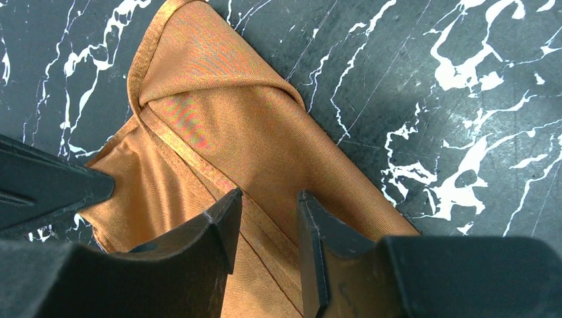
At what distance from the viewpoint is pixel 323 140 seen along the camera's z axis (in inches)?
5.34

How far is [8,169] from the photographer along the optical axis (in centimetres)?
12.9

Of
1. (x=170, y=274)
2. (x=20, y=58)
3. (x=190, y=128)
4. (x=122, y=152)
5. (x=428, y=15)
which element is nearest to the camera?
(x=170, y=274)

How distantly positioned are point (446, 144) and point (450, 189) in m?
0.021

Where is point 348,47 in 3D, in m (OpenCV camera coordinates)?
(0.032, -0.054, 0.136)

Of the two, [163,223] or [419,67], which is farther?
[163,223]

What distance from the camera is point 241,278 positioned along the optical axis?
0.562 ft

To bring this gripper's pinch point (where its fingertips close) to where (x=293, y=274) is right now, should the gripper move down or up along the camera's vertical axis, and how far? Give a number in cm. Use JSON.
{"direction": "down", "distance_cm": 4.4}

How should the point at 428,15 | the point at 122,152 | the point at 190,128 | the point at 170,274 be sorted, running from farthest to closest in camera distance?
1. the point at 122,152
2. the point at 190,128
3. the point at 428,15
4. the point at 170,274

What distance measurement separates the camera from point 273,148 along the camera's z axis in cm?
14.5

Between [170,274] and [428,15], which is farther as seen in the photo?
[428,15]

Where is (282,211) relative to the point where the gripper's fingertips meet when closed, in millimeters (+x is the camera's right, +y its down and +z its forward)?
(8, 9, 3)

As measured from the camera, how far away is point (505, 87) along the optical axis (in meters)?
0.114

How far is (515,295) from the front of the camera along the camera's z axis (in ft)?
0.097

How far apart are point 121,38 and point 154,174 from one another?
9.7cm

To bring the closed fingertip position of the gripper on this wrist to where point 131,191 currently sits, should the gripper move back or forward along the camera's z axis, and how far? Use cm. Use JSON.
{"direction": "forward", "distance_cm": 2.3}

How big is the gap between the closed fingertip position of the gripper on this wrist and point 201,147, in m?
0.046

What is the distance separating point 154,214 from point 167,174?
2.6 centimetres

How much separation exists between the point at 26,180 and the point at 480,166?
0.671 ft

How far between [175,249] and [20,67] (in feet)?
0.916

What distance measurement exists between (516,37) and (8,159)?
8.75 inches

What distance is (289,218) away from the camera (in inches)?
6.00

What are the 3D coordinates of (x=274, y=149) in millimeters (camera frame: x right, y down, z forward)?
(-3, -6, 145)

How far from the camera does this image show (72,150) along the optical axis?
0.230m

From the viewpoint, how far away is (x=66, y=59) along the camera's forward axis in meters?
0.217

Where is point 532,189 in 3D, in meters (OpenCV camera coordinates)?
(0.102, 0.011, 0.116)

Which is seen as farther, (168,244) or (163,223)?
(163,223)
